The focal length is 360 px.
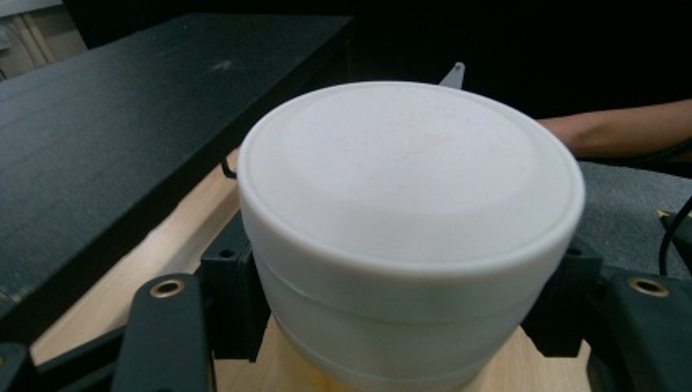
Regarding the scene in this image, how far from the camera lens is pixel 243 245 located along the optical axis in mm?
78

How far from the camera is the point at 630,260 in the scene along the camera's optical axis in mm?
1152

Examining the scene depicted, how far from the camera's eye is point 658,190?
4.763ft

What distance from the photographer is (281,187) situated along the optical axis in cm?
6.2

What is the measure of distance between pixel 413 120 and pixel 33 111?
0.787 feet

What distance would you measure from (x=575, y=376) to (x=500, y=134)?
0.834ft

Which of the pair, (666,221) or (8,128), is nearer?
(8,128)

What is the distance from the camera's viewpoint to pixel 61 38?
3.998 ft

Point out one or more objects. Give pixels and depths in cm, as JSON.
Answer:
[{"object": "lid", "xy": [408, 172], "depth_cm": 6.5}]

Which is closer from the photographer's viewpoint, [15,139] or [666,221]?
[15,139]

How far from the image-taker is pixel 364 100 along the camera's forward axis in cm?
8.4

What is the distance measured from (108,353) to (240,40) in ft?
1.010

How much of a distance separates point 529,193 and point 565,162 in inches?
0.51

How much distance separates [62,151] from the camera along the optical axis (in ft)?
0.565

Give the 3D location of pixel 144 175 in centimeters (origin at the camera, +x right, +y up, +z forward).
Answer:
(-8.9, 0.9, 15.5)

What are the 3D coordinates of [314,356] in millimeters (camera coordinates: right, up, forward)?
(-6, -32, 70)

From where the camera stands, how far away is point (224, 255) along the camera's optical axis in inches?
3.02

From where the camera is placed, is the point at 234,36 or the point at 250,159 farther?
the point at 234,36
